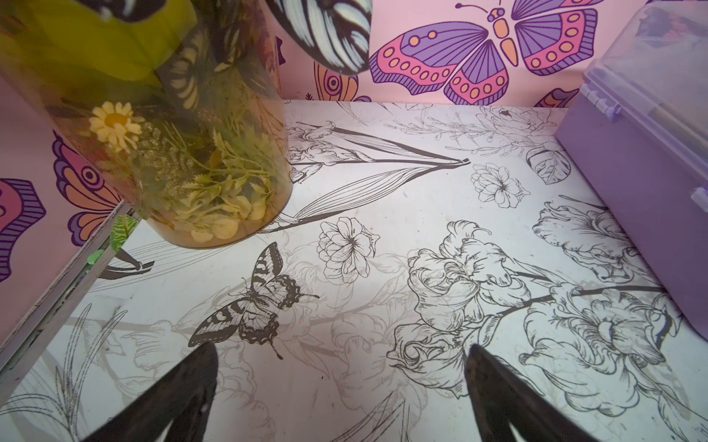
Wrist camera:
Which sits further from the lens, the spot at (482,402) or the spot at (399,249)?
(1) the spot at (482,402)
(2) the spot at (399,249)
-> 2
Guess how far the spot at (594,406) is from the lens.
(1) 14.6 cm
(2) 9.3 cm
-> 1
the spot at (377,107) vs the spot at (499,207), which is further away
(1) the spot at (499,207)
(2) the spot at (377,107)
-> 2
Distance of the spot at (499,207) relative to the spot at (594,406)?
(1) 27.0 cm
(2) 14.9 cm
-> 2
